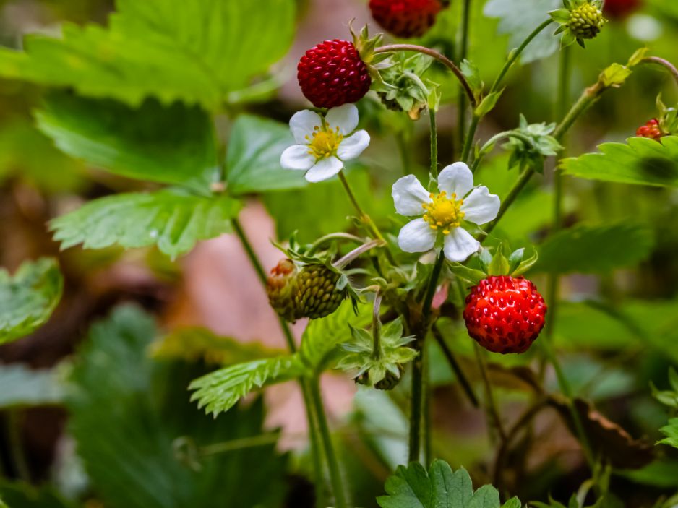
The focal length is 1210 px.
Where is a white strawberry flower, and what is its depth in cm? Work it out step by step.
Location: (443, 212)
Endpoints: (400, 229), (499, 199)
Size in the image = sqrt((499 - 400)^2 + (229 - 199)^2) = 103 px
True size: about 1.6 cm
Distance from the camera = focal length * true size / size in the image = 1210 * 1.6 / 103 = 18.8 cm
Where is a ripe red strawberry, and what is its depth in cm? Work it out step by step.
Location: (504, 313)
Endpoints: (465, 303), (543, 325)
Size in the image = sqrt((543 - 465)^2 + (325 - 303)^2) = 81 px
True size: about 1.3 cm
Distance from the camera = focal length * true size / size in the image = 1210 * 1.3 / 81 = 19.4 cm
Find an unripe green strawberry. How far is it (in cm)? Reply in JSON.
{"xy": [316, 291], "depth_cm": 19.4}
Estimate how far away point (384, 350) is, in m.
0.19
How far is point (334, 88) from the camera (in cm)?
19.5
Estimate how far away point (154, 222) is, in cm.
24.5
